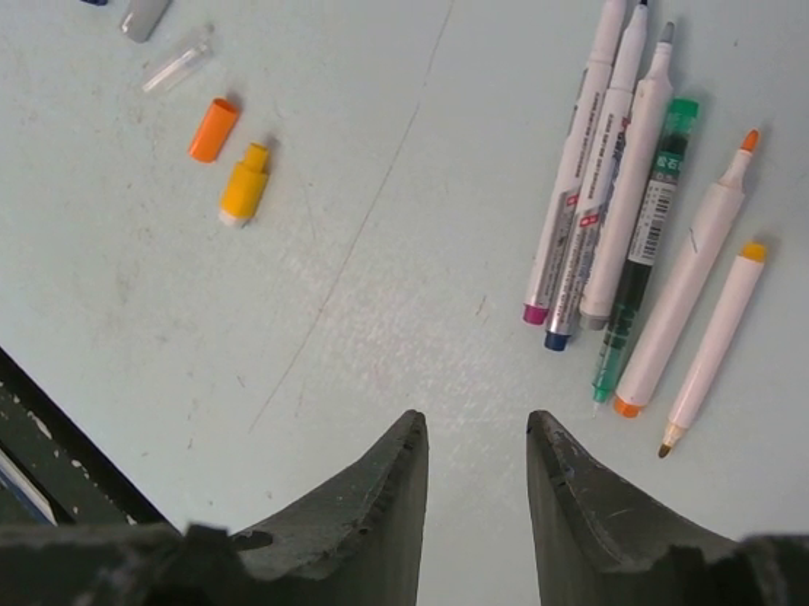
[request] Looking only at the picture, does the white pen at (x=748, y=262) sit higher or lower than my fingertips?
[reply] higher
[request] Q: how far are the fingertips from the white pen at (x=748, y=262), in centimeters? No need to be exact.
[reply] ~13 centimeters
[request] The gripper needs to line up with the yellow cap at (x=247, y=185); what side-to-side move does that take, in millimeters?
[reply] 107 millimeters left
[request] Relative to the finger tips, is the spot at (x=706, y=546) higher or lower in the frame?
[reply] lower
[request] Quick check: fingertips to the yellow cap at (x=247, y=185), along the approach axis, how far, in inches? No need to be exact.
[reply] ~6 inches
